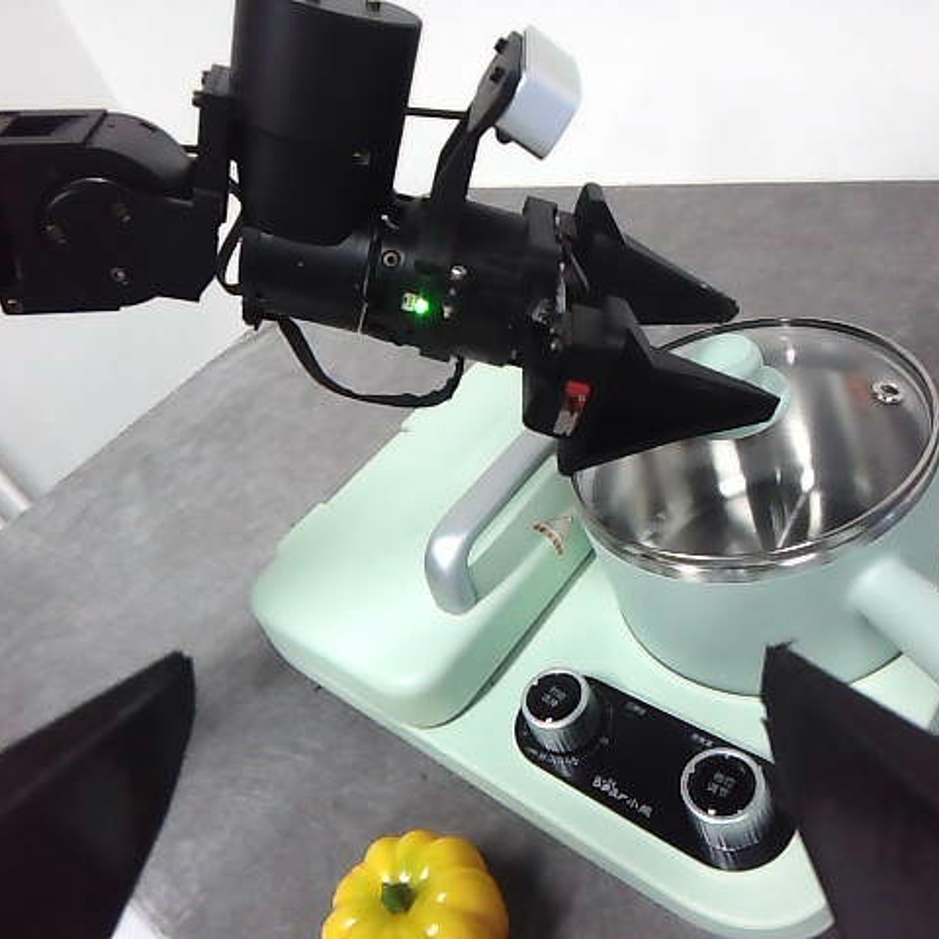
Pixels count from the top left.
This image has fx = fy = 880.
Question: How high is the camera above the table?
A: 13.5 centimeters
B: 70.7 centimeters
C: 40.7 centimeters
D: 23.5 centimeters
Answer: C

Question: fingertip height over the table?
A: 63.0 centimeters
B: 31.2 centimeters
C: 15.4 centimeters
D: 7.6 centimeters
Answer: B

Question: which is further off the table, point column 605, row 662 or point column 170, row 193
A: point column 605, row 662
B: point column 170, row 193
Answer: B

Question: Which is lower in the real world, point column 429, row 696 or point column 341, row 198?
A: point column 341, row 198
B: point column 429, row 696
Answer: B

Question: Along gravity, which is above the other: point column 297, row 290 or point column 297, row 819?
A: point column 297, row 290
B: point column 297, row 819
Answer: A

